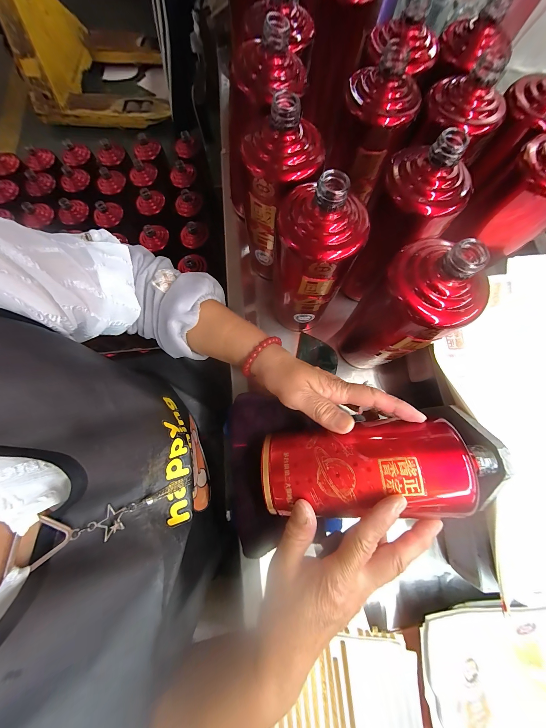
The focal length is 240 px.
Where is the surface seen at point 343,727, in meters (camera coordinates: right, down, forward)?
(0.073, 0.374, 0.249)

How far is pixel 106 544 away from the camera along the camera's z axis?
16.6cm

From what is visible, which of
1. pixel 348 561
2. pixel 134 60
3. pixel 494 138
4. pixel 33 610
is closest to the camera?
pixel 33 610

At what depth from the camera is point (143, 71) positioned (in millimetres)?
1464

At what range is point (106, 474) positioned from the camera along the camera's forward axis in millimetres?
164

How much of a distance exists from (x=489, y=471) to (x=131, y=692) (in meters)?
0.30

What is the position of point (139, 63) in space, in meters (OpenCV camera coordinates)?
(-0.797, -1.795, 1.444)

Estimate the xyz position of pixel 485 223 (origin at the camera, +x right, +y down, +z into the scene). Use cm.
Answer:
(25.6, -17.0, 29.2)

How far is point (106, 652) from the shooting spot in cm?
14.3

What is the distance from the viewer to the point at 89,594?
0.14 meters

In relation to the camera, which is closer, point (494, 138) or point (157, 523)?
point (157, 523)

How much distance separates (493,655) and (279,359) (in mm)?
389

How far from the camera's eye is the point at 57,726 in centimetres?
12.1

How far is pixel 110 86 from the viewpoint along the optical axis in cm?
152.6

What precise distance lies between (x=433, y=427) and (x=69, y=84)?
2651mm

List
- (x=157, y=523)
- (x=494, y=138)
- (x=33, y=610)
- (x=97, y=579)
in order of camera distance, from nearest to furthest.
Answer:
(x=33, y=610), (x=97, y=579), (x=157, y=523), (x=494, y=138)

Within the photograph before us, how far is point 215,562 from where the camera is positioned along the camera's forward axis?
286 millimetres

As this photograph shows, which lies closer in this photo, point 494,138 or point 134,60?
point 494,138

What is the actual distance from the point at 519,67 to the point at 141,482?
2.100 ft

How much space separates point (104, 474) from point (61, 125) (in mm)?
2177

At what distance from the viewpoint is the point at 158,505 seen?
0.21 m

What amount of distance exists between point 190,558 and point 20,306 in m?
0.27

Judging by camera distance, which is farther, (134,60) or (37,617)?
(134,60)
